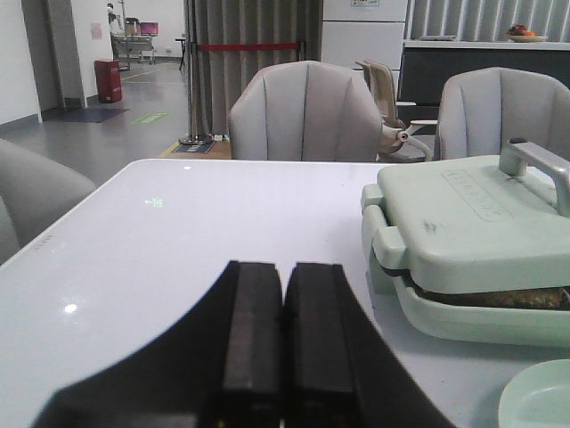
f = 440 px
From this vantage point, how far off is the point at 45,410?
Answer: roughly 58 millimetres
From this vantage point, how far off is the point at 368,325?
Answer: roughly 89 millimetres
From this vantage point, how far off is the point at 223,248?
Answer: roughly 570 millimetres
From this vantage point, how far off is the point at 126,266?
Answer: roughly 525 millimetres
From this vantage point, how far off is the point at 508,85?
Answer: roughly 1391 millimetres
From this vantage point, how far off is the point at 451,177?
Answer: roughly 495 millimetres
